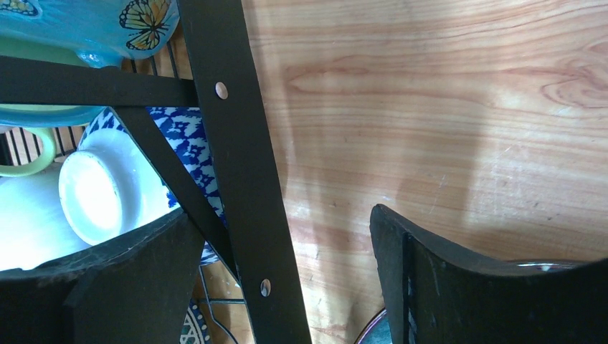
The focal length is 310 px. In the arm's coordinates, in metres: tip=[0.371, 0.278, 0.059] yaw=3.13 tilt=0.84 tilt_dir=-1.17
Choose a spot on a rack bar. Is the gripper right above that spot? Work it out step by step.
Rack bar: pixel (244, 179)
Where the gripper would land: (320, 191)
Error right in the picture ≈ -0.016 m
Error up in the picture ≈ 0.015 m
Picture right, in the arm's axes = (cos(yaw), sin(yaw)) = (cos(3.13), sin(3.13)) = (-1.000, 0.012)
Picture up, in the arm's axes = (-sin(yaw), cos(yaw)) = (-0.012, -1.000)
Move = error right × picture right + error up × picture up = -0.016 × (-1.000, 0.012) + 0.015 × (-0.012, -1.000) = (0.016, -0.015) m
Target = tip + move = (0.371, 0.278) + (0.016, -0.015) = (0.387, 0.263) m
Distance to move = √(0.016² + (-0.015)²) = 0.022 m
Lined up (within 0.02 m)? 0.022 ≥ 0.02, so no
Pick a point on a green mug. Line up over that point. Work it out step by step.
Green mug: pixel (48, 147)
Where the gripper would land: (320, 191)
Error right in the picture ≈ -0.207 m
Error up in the picture ≈ 0.026 m
Picture right, in the arm's axes = (cos(yaw), sin(yaw)) = (cos(3.13), sin(3.13)) = (-1.000, 0.012)
Picture up, in the arm's axes = (-sin(yaw), cos(yaw)) = (-0.012, -1.000)
Move = error right × picture right + error up × picture up = -0.207 × (-1.000, 0.012) + 0.026 × (-0.012, -1.000) = (0.207, -0.028) m
Target = tip + move = (0.371, 0.278) + (0.207, -0.028) = (0.578, 0.250) m
Distance to move = √(0.207² + (-0.028)²) = 0.209 m
Lined up before the move (within 0.02 m)? 0.209 ≥ 0.02, so no
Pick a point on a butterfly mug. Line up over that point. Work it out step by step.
Butterfly mug: pixel (107, 21)
Where the gripper would land: (320, 191)
Error right in the picture ≈ -0.107 m
Error up in the picture ≈ 0.098 m
Picture right, in the arm's axes = (cos(yaw), sin(yaw)) = (cos(3.13), sin(3.13)) = (-1.000, 0.012)
Picture up, in the arm's axes = (-sin(yaw), cos(yaw)) = (-0.012, -1.000)
Move = error right × picture right + error up × picture up = -0.107 × (-1.000, 0.012) + 0.098 × (-0.012, -1.000) = (0.106, -0.099) m
Target = tip + move = (0.371, 0.278) + (0.106, -0.099) = (0.477, 0.179) m
Distance to move = √(0.106² + (-0.099)²) = 0.145 m
Lined up before the move (within 0.02 m)? 0.145 ≥ 0.02, so no
